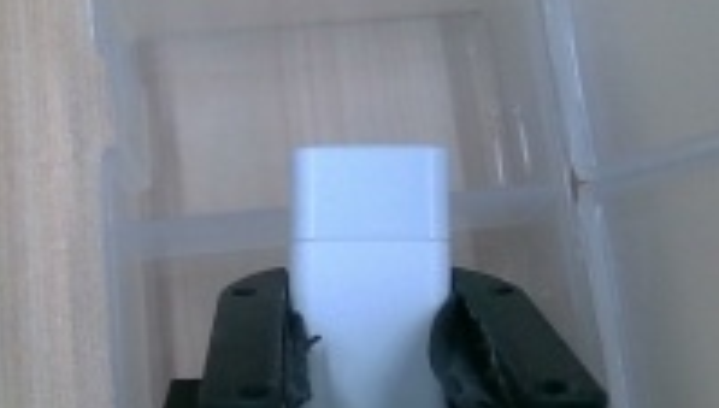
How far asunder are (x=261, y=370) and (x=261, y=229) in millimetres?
62

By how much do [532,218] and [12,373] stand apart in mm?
94

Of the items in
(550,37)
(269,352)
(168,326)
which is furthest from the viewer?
(550,37)

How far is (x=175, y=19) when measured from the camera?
0.147 m

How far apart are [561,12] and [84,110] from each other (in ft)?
0.294

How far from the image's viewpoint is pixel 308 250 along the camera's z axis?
0.301 feet

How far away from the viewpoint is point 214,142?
0.141m

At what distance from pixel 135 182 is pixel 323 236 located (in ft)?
0.190

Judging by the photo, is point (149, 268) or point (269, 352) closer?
point (269, 352)

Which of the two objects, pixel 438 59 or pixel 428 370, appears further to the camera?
pixel 438 59

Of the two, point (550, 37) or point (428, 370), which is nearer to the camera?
point (428, 370)

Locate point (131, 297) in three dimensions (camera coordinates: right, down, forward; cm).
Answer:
(-3.9, 1.6, 13.2)

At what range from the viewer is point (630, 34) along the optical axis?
0.151 meters

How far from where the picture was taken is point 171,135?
14.0 centimetres

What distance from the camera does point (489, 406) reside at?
0.262 ft

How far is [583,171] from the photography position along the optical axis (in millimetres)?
145

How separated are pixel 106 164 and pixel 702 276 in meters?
0.106

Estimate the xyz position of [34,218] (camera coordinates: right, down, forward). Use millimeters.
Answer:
(-57, 2, 134)

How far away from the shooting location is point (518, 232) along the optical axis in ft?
0.463

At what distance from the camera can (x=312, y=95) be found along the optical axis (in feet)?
0.475

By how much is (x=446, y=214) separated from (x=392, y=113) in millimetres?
54

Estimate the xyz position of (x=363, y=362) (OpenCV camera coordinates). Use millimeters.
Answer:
(0, 18, 90)

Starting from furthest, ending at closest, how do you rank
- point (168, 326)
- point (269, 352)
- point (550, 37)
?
1. point (550, 37)
2. point (168, 326)
3. point (269, 352)
